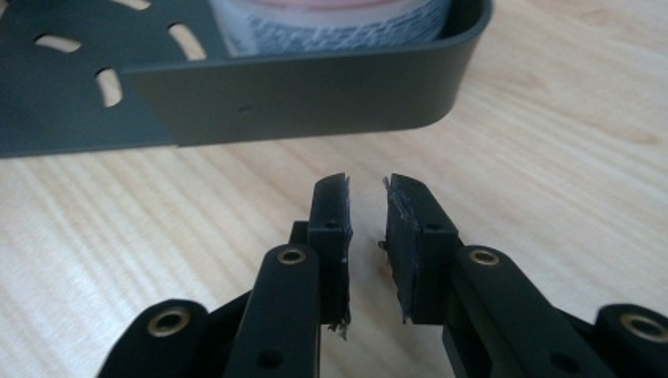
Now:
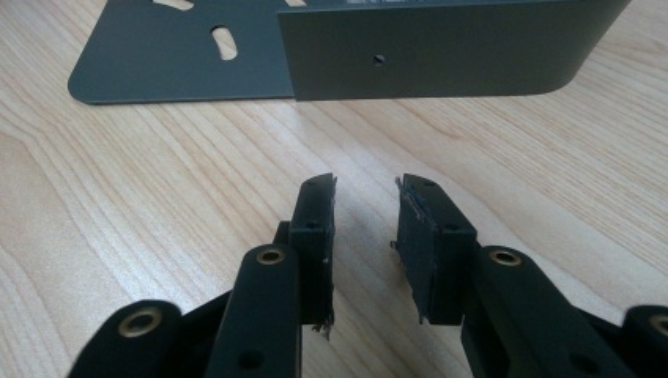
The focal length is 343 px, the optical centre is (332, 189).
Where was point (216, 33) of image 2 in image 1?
[102, 77]
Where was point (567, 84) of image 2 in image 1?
[443, 118]
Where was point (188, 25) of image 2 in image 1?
[71, 69]
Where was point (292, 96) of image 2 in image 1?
[175, 143]
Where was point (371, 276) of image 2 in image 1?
hidden
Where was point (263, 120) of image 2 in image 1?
[143, 169]
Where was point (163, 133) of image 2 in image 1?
[36, 187]
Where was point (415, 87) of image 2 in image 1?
[292, 129]
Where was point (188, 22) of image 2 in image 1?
[71, 66]
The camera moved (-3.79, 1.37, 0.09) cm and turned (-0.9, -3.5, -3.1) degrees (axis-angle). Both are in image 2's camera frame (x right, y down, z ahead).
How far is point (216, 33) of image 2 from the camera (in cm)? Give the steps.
Same point in image 1: (102, 77)
Lens distortion: small
Corrected for the turn = (102, 77) rotated by (0.9, 3.5, 3.1) degrees = (136, 64)
Parallax in x = 136 - 216 = -80 px
Pixels from centre = 136 - 332 = -196 px
Depth = (focal length · move right - pixels from centre · move ahead) / parallax = (343 · (-3.79) - (-196) · 0.09) / (-80) = (-1299.97 - (-17.64)) / (-80) = -1282.33 / (-80) = 16.0 cm
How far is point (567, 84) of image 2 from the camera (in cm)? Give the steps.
Same point in image 1: (443, 118)
Lens distortion: small
Corrected for the turn = (443, 118) rotated by (0.9, 3.5, 3.1) degrees = (471, 118)
Parallax in x = 471 - 567 = -96 px
Pixels from centre = 471 - 332 = 139 px
Depth = (focal length · move right - pixels from centre · move ahead) / parallax = (343 · (-3.79) - 139 · 0.09) / (-96) = (-1299.97 - 12.51) / (-96) = -1312.48 / (-96) = 13.7 cm
